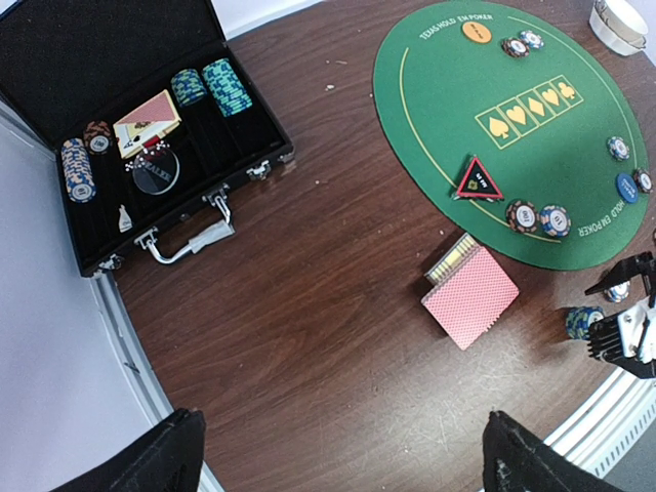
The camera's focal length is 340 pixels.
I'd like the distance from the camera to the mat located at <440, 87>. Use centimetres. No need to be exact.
42 cm
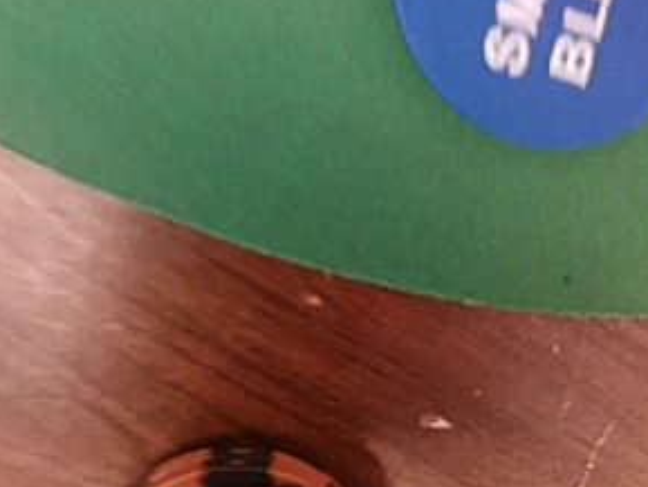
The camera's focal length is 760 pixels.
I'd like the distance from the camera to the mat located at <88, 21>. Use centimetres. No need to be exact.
9 cm
